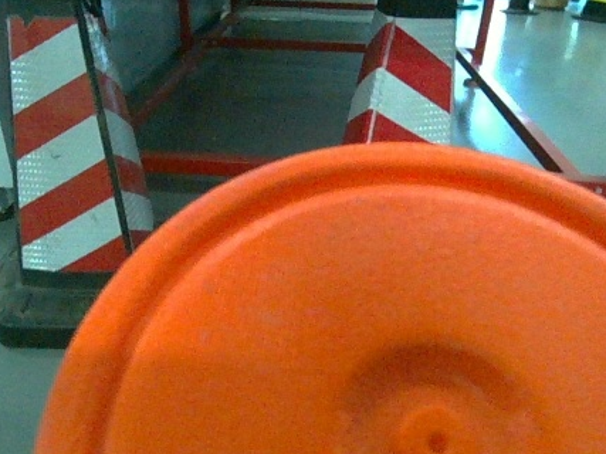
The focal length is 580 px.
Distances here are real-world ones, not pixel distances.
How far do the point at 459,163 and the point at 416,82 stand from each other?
84.3 centimetres

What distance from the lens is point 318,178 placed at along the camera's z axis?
3.27 inches

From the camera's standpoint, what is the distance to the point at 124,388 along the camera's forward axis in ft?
0.240

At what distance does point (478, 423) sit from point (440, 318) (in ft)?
0.046

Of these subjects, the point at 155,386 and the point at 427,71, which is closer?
the point at 155,386

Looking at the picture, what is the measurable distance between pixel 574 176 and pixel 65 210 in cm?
107.3

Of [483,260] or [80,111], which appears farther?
[80,111]

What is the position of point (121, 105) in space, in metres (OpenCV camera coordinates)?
(-0.301, -0.201, 0.944)

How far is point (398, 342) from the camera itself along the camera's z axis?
0.074 metres

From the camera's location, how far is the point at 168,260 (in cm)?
8.0

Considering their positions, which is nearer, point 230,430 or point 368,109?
point 230,430

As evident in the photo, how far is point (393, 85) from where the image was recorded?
0.883 metres

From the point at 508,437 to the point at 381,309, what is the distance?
0.022 meters

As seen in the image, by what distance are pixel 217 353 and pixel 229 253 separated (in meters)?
0.014

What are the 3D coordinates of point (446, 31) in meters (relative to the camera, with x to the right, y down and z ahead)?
(0.212, -0.290, 0.868)

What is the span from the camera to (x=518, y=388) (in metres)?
0.073

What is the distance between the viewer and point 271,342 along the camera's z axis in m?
0.075

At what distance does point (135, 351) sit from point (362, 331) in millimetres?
30

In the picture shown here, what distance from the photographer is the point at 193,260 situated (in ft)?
0.262

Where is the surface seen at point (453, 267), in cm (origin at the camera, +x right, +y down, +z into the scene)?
(2.0, 0.5, 7.6)

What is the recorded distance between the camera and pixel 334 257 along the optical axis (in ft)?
0.257
